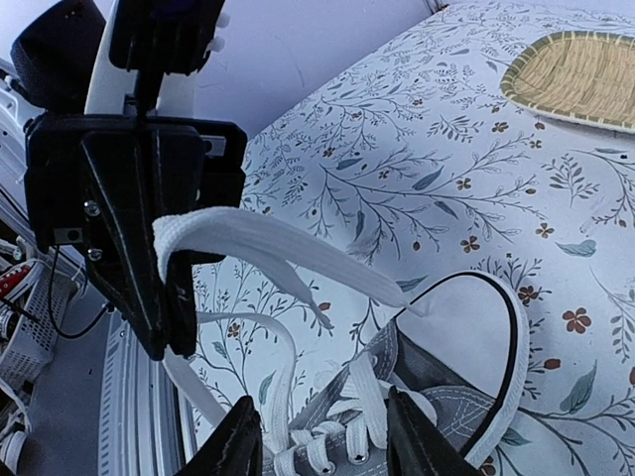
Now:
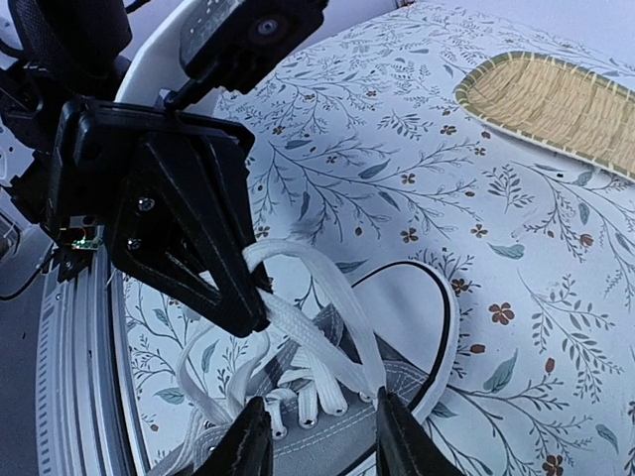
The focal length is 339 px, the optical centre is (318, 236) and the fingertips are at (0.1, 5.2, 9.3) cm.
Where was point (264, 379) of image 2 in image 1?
[315, 411]
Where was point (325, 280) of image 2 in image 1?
[382, 300]
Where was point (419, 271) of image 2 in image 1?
[479, 281]
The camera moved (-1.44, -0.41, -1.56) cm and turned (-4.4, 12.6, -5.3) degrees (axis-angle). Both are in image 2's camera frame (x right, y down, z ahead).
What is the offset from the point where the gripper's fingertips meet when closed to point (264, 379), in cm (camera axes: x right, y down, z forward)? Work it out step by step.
Match in image 1: (315, 411)
Lens distortion: large, but it mostly cancels out here
Corrected for the turn = (315, 411) rotated by (4.4, -12.6, 5.3) degrees = (225, 380)
Parallax in x = 225 - 264 = -39 px
Pixels from centre = 225 - 318 = -93 px
Depth = (focal length × move right - pixels from centre × move ahead) / parallax = (339 × (-1.44) - (-93) × (-1.56)) / (-39) = (-488.16 - 145.08) / (-39) = -633.24 / (-39) = 16.2 cm
Right of the camera ≈ -2.8 cm
Down from the camera ≈ 7.4 cm
From the fingertips = (right, down, depth) - fingertips = (-2.8, 7.4, 16.2) - (0.1, 5.2, 9.3) = (-2.9, 2.2, 6.9) cm
Between the fingers? no
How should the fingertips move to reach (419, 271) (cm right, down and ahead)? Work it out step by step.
Match in image 1: (479, 281)
Lens distortion: too large to triangulate
Depth ≈ 18.8 cm
Right of the camera ≈ 5.8 cm
Down from the camera ≈ 2.0 cm
From the fingertips = (right, down, depth) - fingertips = (5.8, 2.0, 18.8) - (0.1, 5.2, 9.3) = (5.7, -3.2, 9.5) cm
Between the fingers? no
